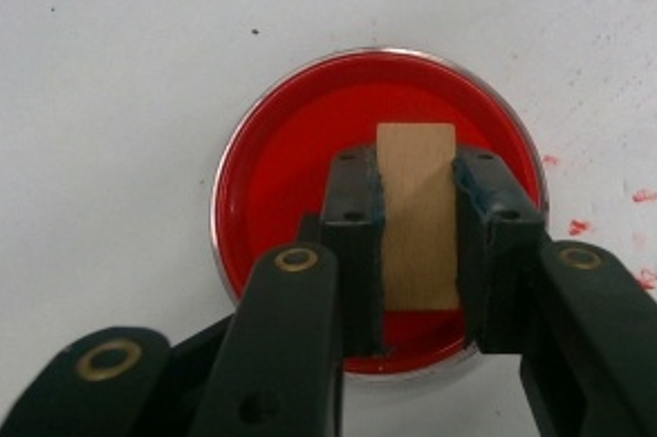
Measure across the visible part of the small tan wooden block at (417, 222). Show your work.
Actual size ≈ 3.8 cm
Opposite edges: (415, 123), (420, 307)
Size in pixels = √((420 - 415)² + (307 - 123)²) = 184 px
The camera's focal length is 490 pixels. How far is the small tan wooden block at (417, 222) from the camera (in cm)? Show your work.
Distance from the camera = focal length · actual size / size in pixels = 490 · 3.8 / 184 = 10.1 cm
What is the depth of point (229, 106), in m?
0.134
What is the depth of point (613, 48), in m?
0.128
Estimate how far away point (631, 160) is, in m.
0.125
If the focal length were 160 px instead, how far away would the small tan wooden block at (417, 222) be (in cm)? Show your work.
Distance from the camera = focal length · actual size / size in pixels = 160 · 3.8 / 184 = 3.3 cm
